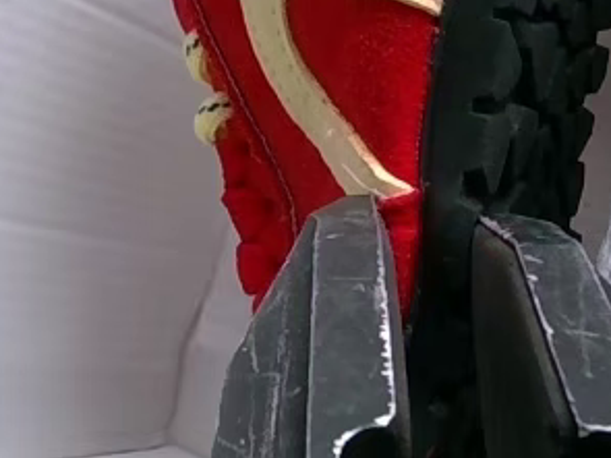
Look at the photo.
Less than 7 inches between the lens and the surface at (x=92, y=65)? No.
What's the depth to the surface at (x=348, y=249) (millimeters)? 84 millimeters.
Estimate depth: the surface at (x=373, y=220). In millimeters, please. 92 millimeters.
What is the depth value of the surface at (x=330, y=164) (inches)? 4.4 inches.
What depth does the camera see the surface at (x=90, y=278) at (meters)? 0.247 meters.
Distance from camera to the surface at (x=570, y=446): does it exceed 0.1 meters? No.
